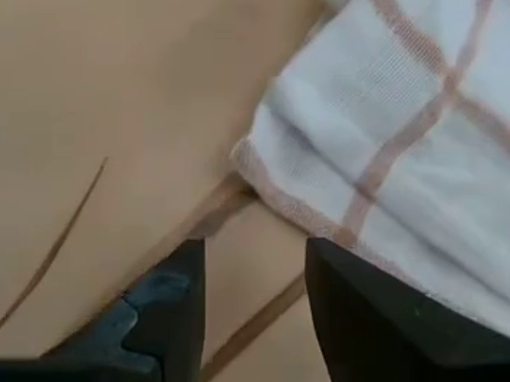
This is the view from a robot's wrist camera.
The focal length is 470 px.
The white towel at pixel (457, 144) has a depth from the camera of sixteen centimetres.
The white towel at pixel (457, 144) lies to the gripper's right.
